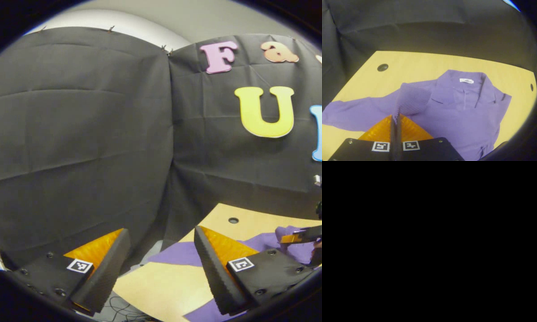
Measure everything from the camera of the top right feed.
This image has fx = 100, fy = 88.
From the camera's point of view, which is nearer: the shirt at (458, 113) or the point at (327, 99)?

the shirt at (458, 113)

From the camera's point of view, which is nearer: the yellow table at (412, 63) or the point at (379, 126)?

the point at (379, 126)

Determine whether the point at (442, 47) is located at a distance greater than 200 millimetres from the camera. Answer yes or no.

yes

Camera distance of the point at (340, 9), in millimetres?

~253 millimetres

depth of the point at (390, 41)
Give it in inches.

~18.8 inches

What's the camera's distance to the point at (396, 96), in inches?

~12.3 inches

